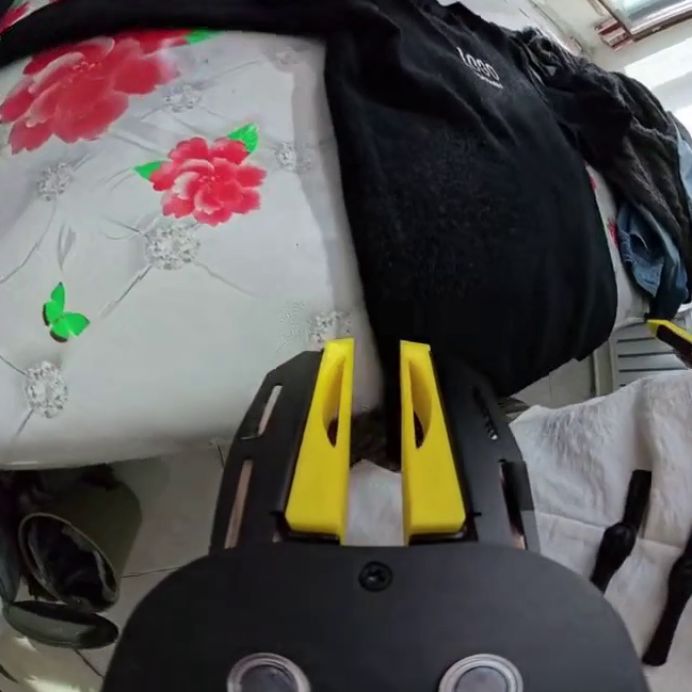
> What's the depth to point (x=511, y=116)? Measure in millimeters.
About 315 millimeters.
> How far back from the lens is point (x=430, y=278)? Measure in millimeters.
Its depth is about 234 millimeters.
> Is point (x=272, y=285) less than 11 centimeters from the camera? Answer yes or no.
No.
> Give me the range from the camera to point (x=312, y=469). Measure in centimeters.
Depth: 7.4 centimeters.
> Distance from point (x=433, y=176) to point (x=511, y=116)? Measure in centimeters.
~24.2 centimeters
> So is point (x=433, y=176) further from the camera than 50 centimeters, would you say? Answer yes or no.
No.
